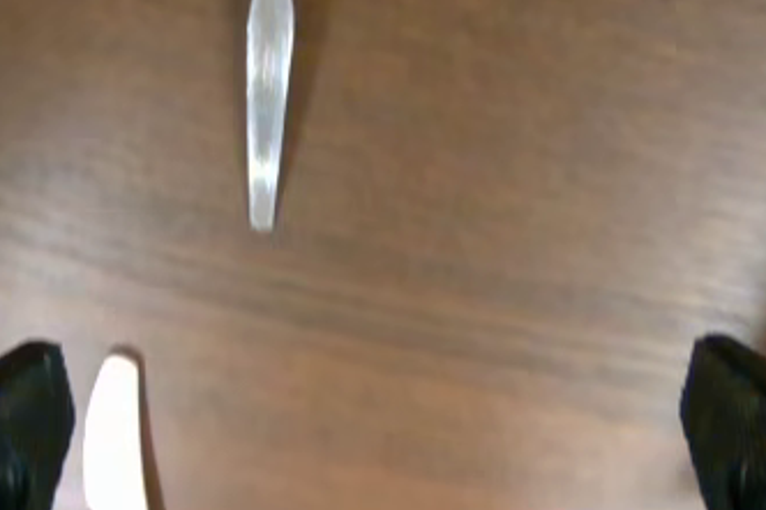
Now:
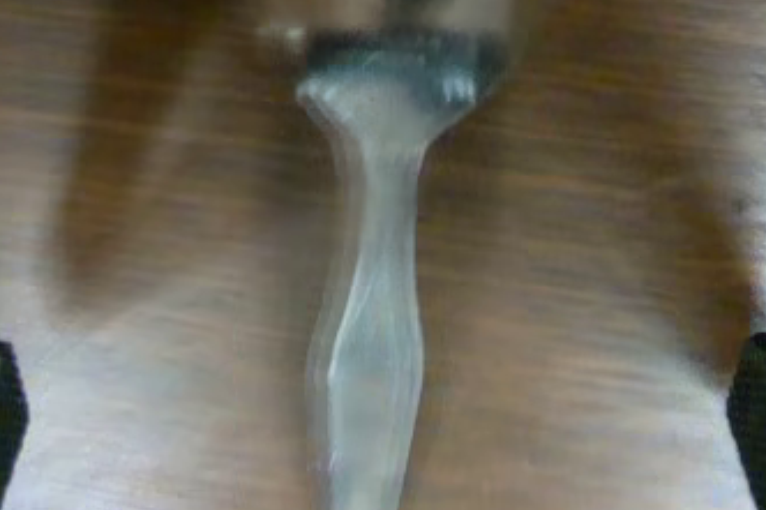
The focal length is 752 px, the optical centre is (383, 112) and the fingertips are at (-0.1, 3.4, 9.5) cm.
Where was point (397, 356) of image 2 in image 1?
[279, 13]
